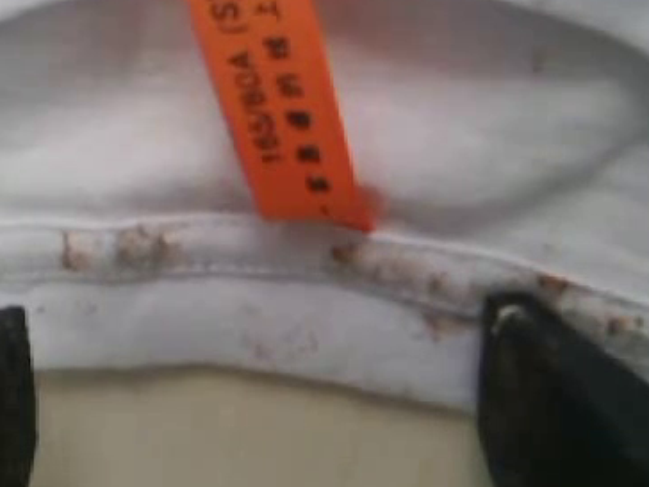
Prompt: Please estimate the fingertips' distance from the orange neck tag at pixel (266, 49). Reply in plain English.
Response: The straight-line distance between the gripper tips and the orange neck tag at pixel (266, 49) is 4.5 cm.

